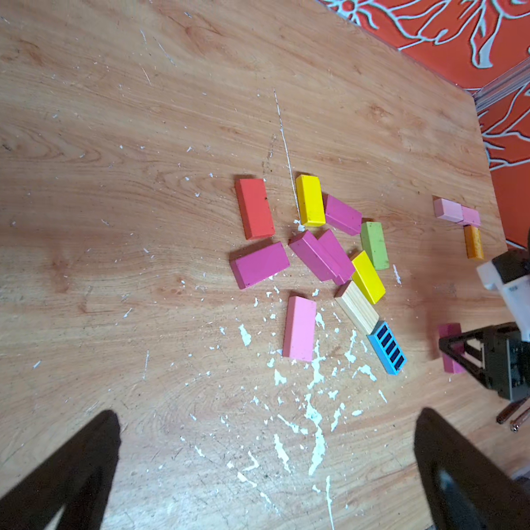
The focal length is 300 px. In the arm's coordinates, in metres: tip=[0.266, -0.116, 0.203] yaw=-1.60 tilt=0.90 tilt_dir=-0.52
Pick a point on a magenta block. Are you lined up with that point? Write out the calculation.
Magenta block: pixel (266, 262)
Spot straight below the gripper: (155, 380)
Offset right in the picture ≈ 0.096 m
Offset up in the picture ≈ 0.103 m
Picture right, in the arm's axes = (cos(yaw), sin(yaw)) = (cos(-1.60), sin(-1.60)) = (-0.029, -1.000)
Picture up, in the arm's axes = (-sin(yaw), cos(yaw)) = (1.000, -0.029)
Move = offset right · picture right + offset up · picture up = 0.096 · (-0.029, -1.000) + 0.103 · (1.000, -0.029) = (0.100, -0.099) m
Target = tip + move = (0.266, -0.116) + (0.100, -0.099) = (0.366, -0.215) m
Length of the move = √(0.100² + (-0.099)²) = 0.141 m
Lined up (within 0.02 m)? 0.141 ≥ 0.02, so no
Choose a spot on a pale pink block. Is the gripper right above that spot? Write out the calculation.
Pale pink block: pixel (299, 341)
Spot straight below the gripper: (155, 380)
Offset right in the picture ≈ 0.135 m
Offset up in the picture ≈ 0.030 m
Picture right, in the arm's axes = (cos(yaw), sin(yaw)) = (cos(-1.60), sin(-1.60)) = (-0.029, -1.000)
Picture up, in the arm's axes = (-sin(yaw), cos(yaw)) = (1.000, -0.029)
Move = offset right · picture right + offset up · picture up = 0.135 · (-0.029, -1.000) + 0.030 · (1.000, -0.029) = (0.026, -0.136) m
Target = tip + move = (0.266, -0.116) + (0.026, -0.136) = (0.292, -0.252) m
Length of the move = √(0.026² + (-0.136)²) = 0.138 m
Lined up (within 0.02 m)? 0.138 ≥ 0.02, so no
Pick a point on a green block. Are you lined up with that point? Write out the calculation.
Green block: pixel (372, 229)
Spot straight below the gripper: (155, 380)
Offset right in the picture ≈ 0.258 m
Offset up in the picture ≈ 0.168 m
Picture right, in the arm's axes = (cos(yaw), sin(yaw)) = (cos(-1.60), sin(-1.60)) = (-0.029, -1.000)
Picture up, in the arm's axes = (-sin(yaw), cos(yaw)) = (1.000, -0.029)
Move = offset right · picture right + offset up · picture up = 0.258 · (-0.029, -1.000) + 0.168 · (1.000, -0.029) = (0.161, -0.263) m
Target = tip + move = (0.266, -0.116) + (0.161, -0.263) = (0.427, -0.379) m
Length of the move = √(0.161² + (-0.263)²) = 0.308 m
Lined up (within 0.02 m)? 0.308 ≥ 0.02, so no
